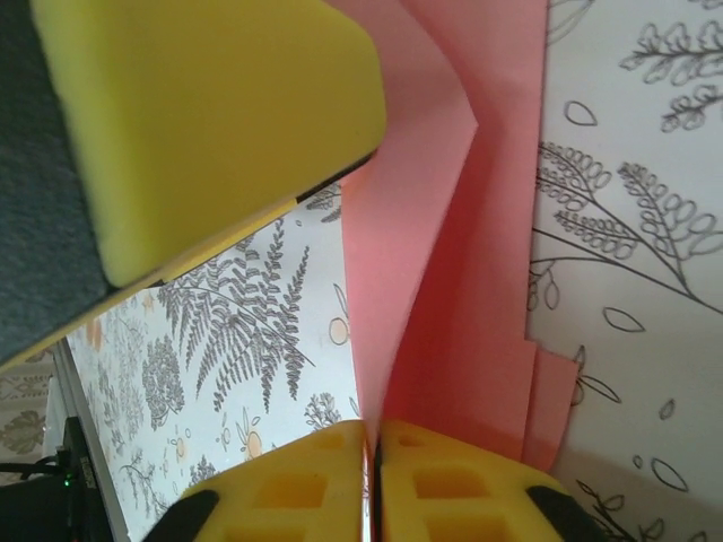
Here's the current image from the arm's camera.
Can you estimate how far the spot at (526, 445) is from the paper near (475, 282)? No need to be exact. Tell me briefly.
I get 3cm.

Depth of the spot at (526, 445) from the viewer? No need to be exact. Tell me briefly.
It's 8cm away.

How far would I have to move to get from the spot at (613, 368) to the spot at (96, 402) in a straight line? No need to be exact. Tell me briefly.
Roughly 42cm in a straight line.

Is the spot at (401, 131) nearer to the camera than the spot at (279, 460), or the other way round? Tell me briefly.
Pretty sure it's the spot at (279, 460).

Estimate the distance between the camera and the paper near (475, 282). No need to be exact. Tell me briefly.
Roughly 9cm.

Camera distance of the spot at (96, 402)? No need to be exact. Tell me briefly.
Its depth is about 38cm.

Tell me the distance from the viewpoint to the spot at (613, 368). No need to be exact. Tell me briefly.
The depth is 7cm.

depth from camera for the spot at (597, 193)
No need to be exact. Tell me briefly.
The depth is 8cm.

